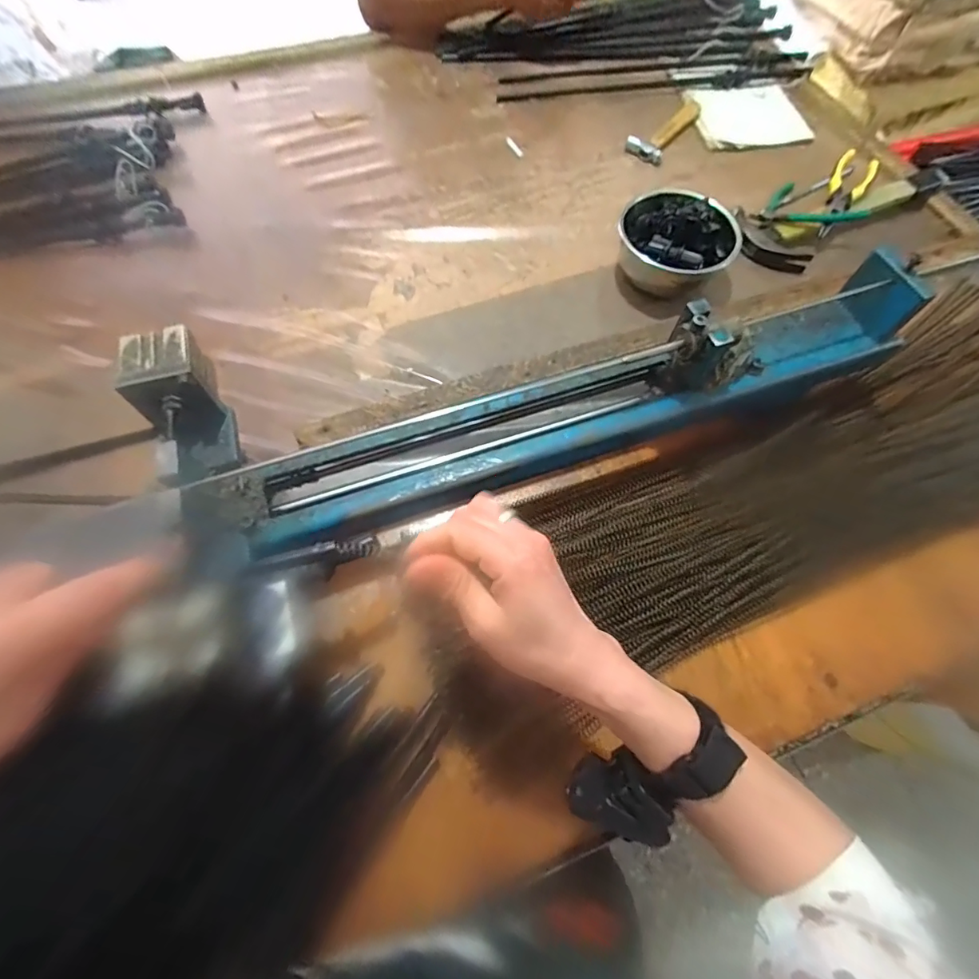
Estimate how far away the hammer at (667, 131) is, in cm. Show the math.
Edge pixels: (691, 100), (641, 160)
Actual size parallel to the image plane: about 12.6 cm
Size in the image = sqrt((691 - 641)^2 + (160 - 100)^2) = 78 px
Focal length: about 470 px
Depth = focal length * actual size / size in the image = 470 * 12.6 / 78 = 75.9 cm
